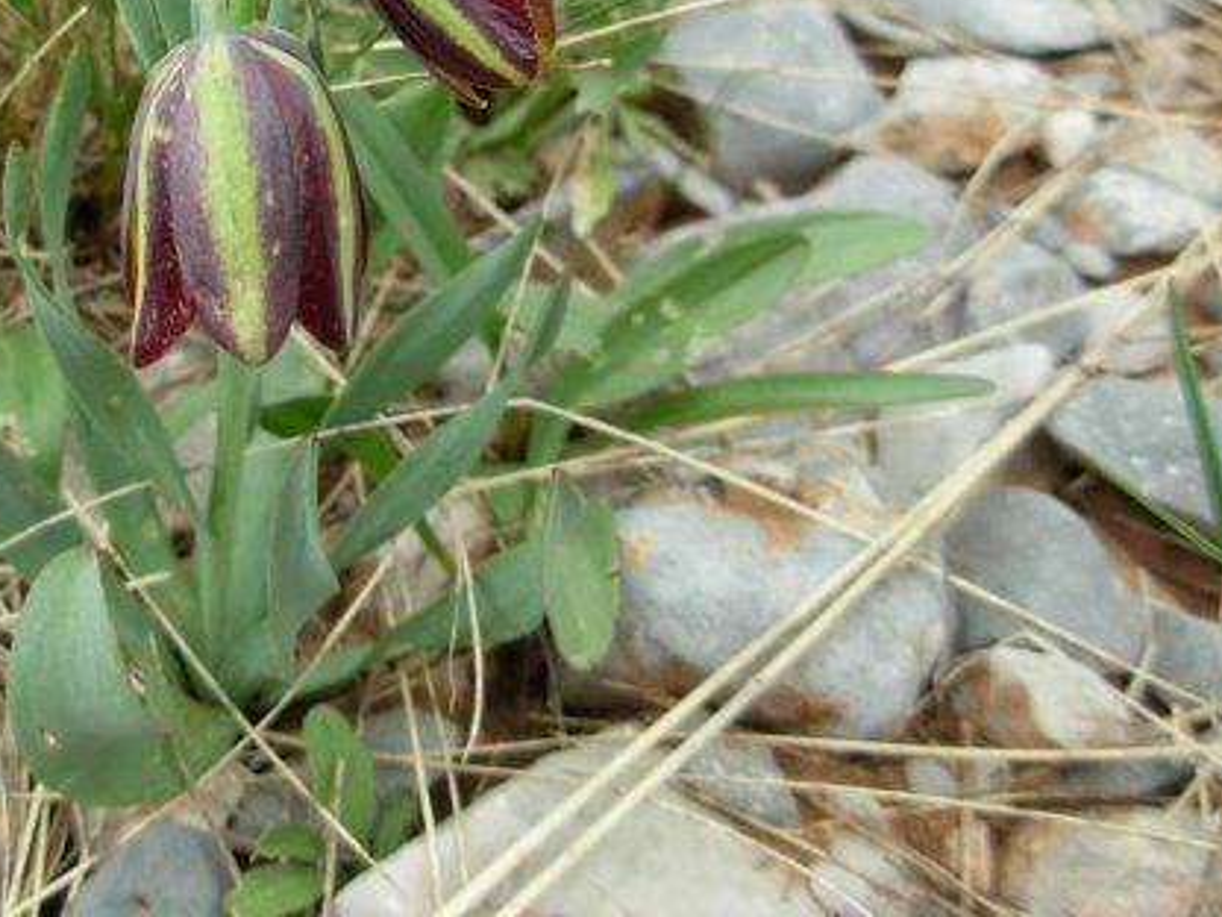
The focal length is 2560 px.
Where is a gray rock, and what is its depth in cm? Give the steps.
Position in the image: (753, 592)
Opposite edges: (624, 571), (941, 653)
Size in pixels = sqrt((941 - 624)^2 + (653 - 571)^2) = 327 px
Actual size ≈ 4.1 cm
Depth = focal length * actual size / size in pixels = 2560 * 4.1 / 327 = 32.1 cm
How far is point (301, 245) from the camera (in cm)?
25.6
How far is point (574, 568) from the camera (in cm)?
31.8
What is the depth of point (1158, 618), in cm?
33.1
